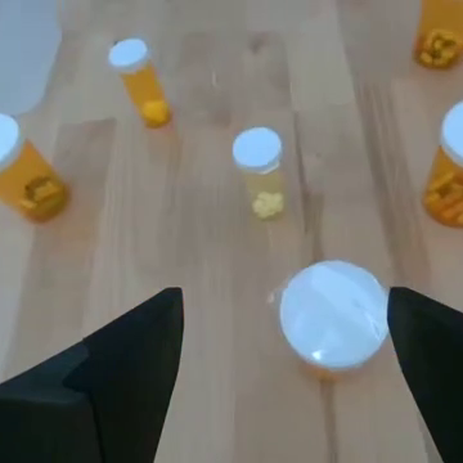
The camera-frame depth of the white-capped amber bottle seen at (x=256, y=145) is 221 millimetres.
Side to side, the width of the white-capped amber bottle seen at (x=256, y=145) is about 22 millimetres.
